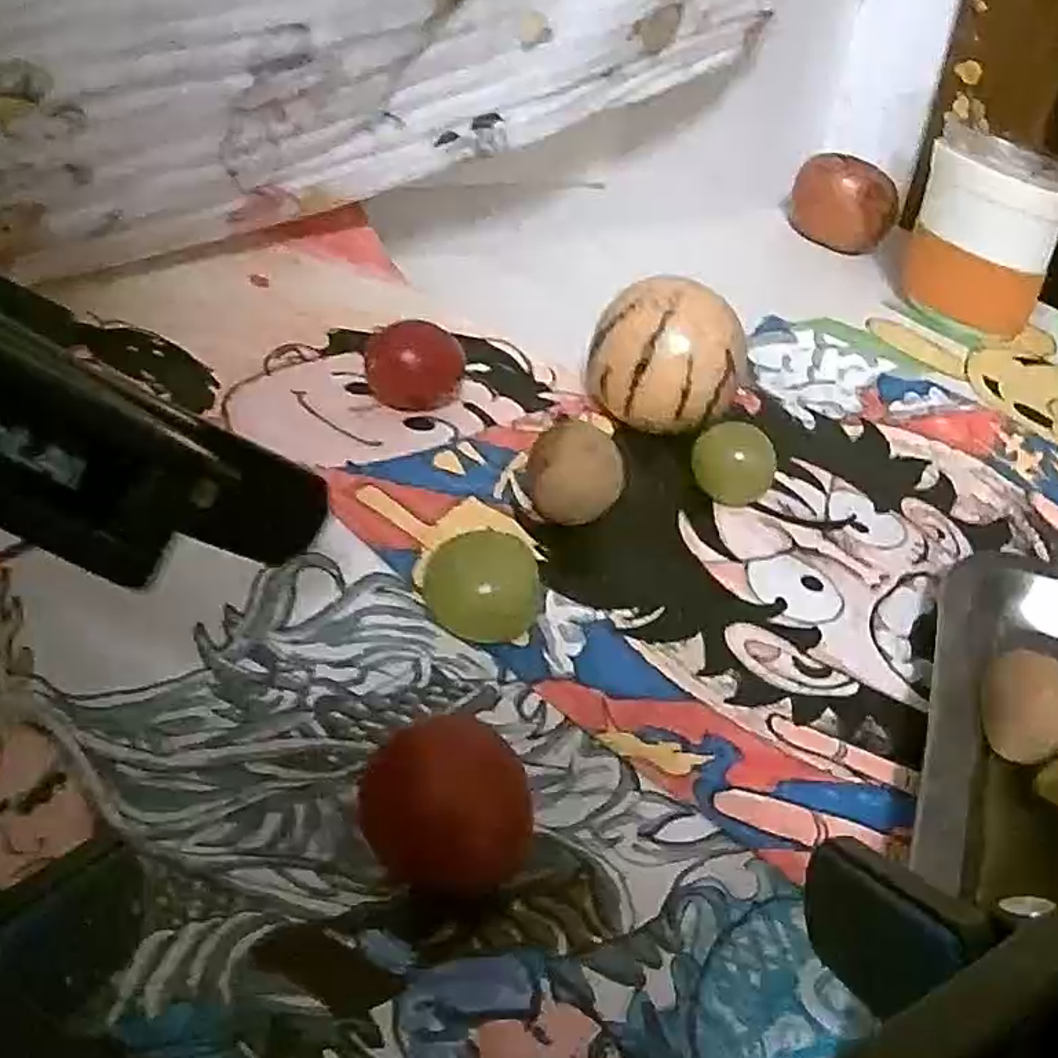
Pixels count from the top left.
Were this image turned on its side clockwise, would the red grape @ (411, 364) be shown below or above the orange-and-white jar? Answer: above
If the orange-and-white jar drifted to the right in the image and the larger red fruit @ (445, 805) didn't move, would the two get closer horizontally? Answer: no
Suppose a depth-based mist overlay is applied to the picture. Which of the orange-and-white jar or the larger red fruit @ (445, 805) would be hidden less by the mist? Answer: the larger red fruit
